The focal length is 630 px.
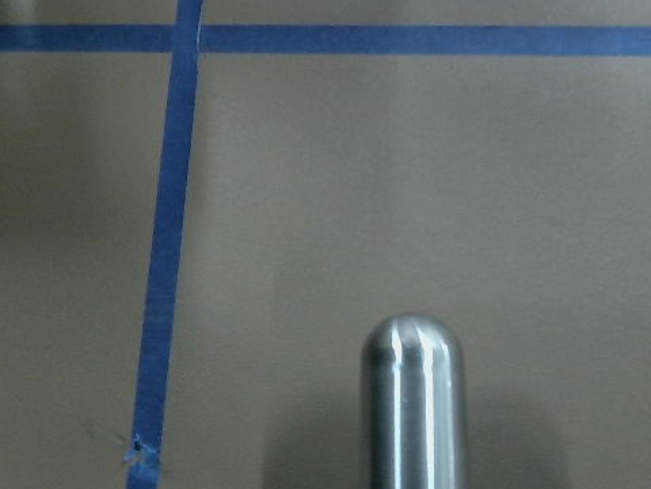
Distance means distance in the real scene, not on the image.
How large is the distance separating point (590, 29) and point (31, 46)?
0.606 ft

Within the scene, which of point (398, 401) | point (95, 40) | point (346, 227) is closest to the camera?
point (398, 401)

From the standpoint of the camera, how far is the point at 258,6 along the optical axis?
0.21 m

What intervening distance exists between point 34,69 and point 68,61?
0.040ft

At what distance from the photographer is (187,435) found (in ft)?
0.64

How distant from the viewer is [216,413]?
193 millimetres

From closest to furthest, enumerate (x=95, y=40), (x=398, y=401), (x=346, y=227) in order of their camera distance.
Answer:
(x=398, y=401) < (x=346, y=227) < (x=95, y=40)

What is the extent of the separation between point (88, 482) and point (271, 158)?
0.11 meters

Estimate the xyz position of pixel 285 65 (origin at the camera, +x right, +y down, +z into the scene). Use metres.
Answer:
(-0.013, -0.058, 0.204)

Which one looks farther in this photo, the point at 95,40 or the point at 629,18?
the point at 95,40

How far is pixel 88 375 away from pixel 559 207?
153 millimetres

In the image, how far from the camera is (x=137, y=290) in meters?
0.20

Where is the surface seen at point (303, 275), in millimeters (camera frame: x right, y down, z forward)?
(-7, 9, 194)

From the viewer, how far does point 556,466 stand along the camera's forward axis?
0.17 metres

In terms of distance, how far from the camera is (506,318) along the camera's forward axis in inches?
7.16

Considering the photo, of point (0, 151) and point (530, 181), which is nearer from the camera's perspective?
point (530, 181)

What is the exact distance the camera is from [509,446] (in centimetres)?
17.7

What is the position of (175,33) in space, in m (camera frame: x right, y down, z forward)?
(-0.050, -0.070, 0.212)

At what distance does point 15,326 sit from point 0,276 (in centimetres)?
1.7

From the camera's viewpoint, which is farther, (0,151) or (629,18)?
(0,151)

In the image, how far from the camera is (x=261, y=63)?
20.6 centimetres

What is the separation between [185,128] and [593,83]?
5.08 inches

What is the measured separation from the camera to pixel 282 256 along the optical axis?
0.20 metres
